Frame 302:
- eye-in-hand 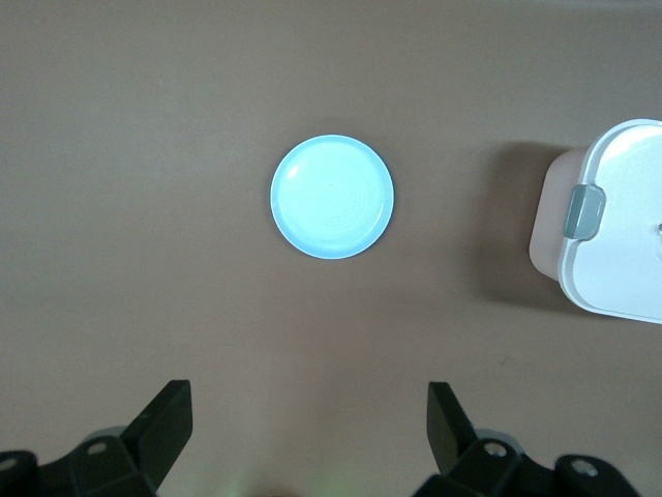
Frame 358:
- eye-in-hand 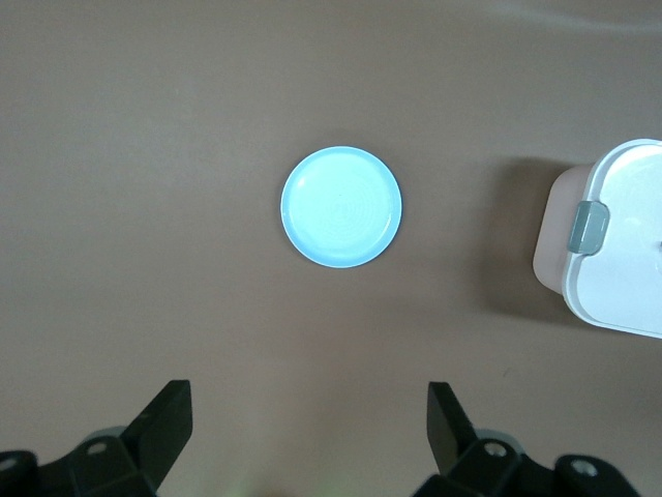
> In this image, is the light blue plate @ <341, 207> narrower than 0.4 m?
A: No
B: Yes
B: Yes
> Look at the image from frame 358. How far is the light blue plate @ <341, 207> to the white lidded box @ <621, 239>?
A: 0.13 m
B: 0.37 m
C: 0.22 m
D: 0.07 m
B: 0.37 m
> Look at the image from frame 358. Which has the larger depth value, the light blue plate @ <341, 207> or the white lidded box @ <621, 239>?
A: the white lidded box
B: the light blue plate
B: the light blue plate
